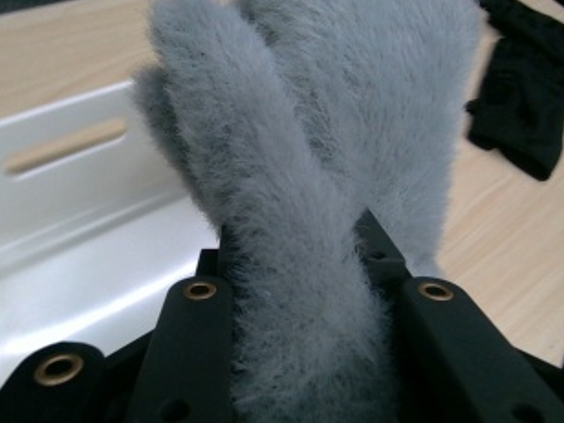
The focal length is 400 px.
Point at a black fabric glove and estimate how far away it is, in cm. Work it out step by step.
Position in the image: (519, 108)
Edges: (481, 87), (562, 125)
Span in pixels = √((562 − 481)² + (125 − 87)²) = 89 px
Real span ≈ 8.7 cm
Depth = focal length × real span ÷ span in pixels = 400 × 8.7 ÷ 89 = 39.1 cm
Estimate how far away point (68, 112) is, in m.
0.207
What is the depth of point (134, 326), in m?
0.250
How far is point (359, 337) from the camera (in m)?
0.075
